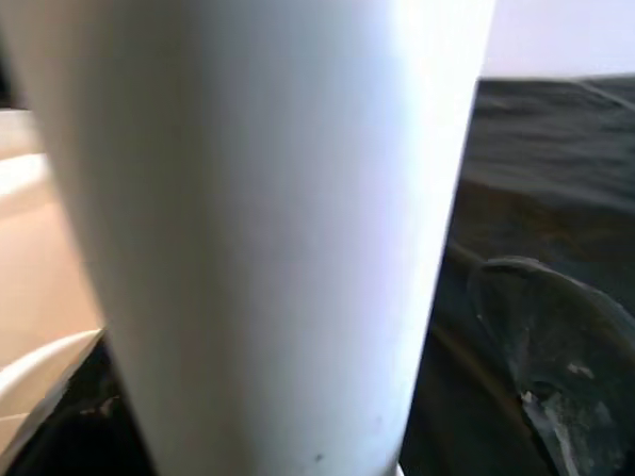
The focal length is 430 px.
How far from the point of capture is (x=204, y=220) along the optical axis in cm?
3.4

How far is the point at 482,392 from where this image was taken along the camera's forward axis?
3.06 inches

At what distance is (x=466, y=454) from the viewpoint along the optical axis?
0.071 m

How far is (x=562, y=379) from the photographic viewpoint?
7.2 centimetres

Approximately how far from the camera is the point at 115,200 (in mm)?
36

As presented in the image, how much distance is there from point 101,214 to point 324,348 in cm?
2.4

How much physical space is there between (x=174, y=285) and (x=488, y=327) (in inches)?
2.86

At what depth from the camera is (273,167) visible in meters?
0.033

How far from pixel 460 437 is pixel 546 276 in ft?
0.160

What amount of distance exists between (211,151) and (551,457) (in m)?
0.070

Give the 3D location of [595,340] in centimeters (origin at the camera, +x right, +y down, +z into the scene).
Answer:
(4.2, 1.6, 6.5)

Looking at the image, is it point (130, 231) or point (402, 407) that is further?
point (402, 407)

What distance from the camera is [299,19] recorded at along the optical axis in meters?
0.030

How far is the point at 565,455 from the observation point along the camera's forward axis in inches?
2.62

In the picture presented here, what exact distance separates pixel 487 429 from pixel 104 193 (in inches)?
2.72

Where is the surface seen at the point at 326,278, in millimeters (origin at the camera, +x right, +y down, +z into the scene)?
(1, 4, 39)

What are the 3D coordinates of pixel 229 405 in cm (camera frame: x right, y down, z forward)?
(-0.8, 1.6, 4.1)

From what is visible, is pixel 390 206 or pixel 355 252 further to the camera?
pixel 390 206

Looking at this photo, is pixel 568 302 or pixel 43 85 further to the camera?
pixel 568 302

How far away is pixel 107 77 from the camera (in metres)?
0.032
